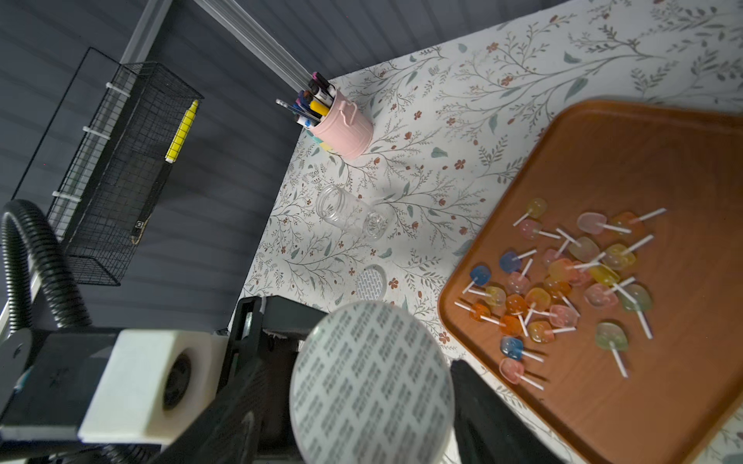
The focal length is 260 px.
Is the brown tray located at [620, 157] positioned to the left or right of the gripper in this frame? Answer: right
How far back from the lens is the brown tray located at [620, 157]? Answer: 0.275 m
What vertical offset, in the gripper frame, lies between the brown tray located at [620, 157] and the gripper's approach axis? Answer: 0.028 m up
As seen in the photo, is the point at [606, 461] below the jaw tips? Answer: yes
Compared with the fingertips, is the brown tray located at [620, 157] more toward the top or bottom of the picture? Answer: top
